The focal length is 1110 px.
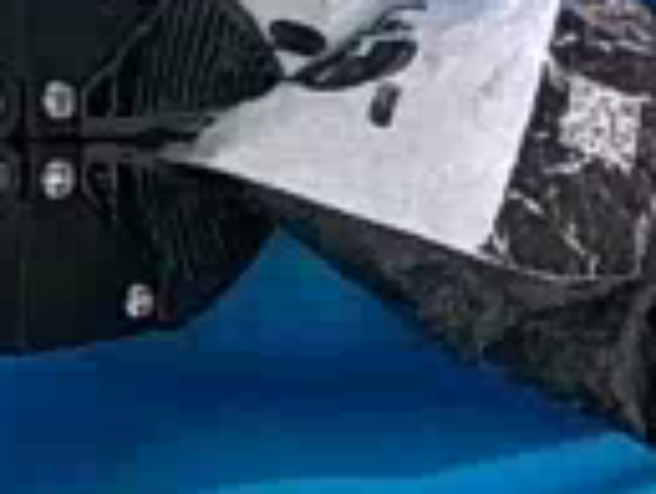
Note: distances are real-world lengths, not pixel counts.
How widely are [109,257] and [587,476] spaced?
82 mm

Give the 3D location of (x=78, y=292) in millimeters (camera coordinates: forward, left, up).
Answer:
(169, 33, -6)

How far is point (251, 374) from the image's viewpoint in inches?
8.95

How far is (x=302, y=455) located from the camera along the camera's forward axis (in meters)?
0.18

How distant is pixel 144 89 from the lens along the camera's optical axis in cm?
16.5

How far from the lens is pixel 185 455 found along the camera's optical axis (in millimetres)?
178

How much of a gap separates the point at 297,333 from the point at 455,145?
0.261 feet

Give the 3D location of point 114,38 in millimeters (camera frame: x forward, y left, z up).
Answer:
(161, 28, 29)

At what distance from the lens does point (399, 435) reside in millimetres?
190

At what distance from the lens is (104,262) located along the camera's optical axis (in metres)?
0.17

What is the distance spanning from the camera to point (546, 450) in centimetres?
18.2

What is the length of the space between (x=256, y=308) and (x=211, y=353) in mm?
12

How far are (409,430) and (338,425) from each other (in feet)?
0.04

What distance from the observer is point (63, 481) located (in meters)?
0.17

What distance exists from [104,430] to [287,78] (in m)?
0.06

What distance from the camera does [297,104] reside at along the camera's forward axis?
17.7 centimetres

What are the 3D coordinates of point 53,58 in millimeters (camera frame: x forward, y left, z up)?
(156, 34, 25)
